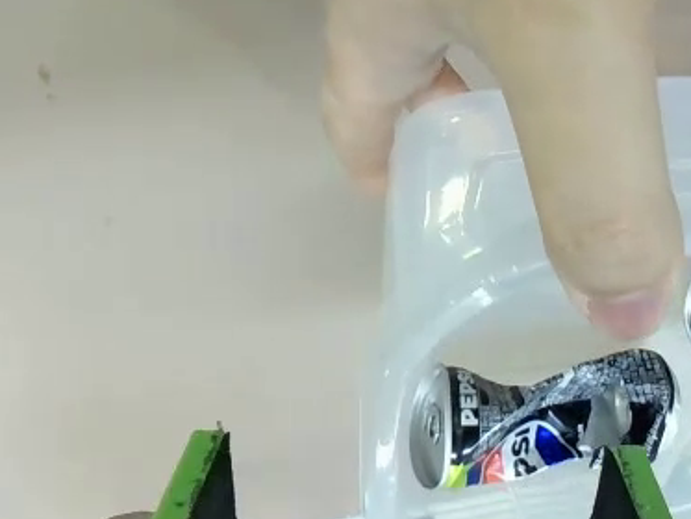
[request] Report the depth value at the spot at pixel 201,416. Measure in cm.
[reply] 46.0
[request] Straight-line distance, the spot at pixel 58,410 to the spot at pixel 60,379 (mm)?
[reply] 35
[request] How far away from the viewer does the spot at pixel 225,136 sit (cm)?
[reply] 33.8
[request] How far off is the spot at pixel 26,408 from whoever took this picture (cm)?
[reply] 44.0
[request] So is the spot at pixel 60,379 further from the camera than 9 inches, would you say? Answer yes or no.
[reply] Yes.
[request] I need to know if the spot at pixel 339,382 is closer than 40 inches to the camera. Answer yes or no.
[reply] Yes.
